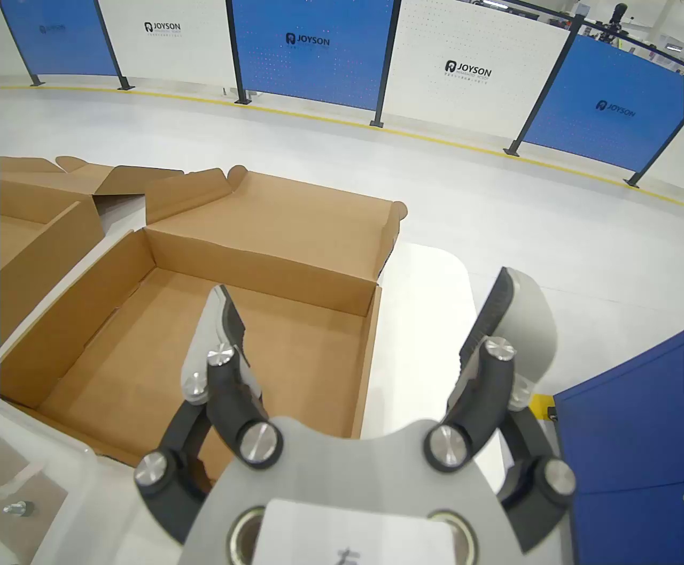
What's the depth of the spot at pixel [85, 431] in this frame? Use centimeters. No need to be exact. 21 centimeters.
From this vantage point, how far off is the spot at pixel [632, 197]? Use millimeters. 2535 millimeters.
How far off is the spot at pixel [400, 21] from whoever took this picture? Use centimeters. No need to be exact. 211 centimeters.
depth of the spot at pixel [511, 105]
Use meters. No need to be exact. 2.47 meters.
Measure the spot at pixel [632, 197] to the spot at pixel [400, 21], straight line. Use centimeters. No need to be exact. 290 centimeters.
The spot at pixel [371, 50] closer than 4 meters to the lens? Yep.
